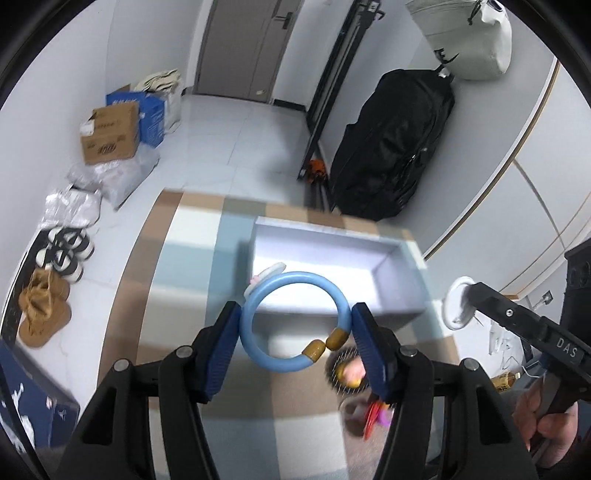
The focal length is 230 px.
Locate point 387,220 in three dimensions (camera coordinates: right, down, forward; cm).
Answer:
(27.5, -9.3, 63.9)

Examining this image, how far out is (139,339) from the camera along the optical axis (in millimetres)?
163

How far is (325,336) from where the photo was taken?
0.224 metres

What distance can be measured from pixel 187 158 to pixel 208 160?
0.118m

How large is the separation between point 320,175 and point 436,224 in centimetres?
78.8

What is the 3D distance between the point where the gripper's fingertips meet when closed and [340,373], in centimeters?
11.4

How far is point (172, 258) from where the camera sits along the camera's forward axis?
23.0 centimetres

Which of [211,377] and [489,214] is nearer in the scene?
[211,377]

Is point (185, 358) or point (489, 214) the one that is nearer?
point (185, 358)

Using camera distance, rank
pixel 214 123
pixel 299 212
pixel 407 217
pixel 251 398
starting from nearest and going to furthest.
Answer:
1. pixel 251 398
2. pixel 299 212
3. pixel 407 217
4. pixel 214 123

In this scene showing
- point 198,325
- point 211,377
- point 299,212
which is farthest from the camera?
point 299,212

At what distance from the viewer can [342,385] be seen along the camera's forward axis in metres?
0.190

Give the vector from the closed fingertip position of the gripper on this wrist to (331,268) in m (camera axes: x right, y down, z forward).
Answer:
(0.046, -0.014, 0.155)

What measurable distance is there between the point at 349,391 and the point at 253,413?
0.093 metres

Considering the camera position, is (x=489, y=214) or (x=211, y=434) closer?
(x=211, y=434)

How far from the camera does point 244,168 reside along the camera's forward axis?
112.7 centimetres

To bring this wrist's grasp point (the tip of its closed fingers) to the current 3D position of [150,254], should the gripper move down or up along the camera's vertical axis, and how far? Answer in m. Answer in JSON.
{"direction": "up", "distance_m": 0.032}

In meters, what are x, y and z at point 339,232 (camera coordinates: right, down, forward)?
(0.048, -0.021, 0.245)

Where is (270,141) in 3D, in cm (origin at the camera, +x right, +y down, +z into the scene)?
(-17.1, -75.4, 141.9)

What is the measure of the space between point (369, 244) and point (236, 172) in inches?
39.07

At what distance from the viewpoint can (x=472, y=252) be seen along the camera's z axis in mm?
492

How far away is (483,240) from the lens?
45.2 centimetres

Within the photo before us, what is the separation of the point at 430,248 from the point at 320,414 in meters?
0.443

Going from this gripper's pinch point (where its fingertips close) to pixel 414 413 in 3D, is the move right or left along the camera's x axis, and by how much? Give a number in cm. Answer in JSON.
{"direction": "right", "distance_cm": 3.4}

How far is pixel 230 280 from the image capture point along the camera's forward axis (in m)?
0.238

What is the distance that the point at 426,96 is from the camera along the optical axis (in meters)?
0.329

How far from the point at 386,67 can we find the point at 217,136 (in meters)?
1.083
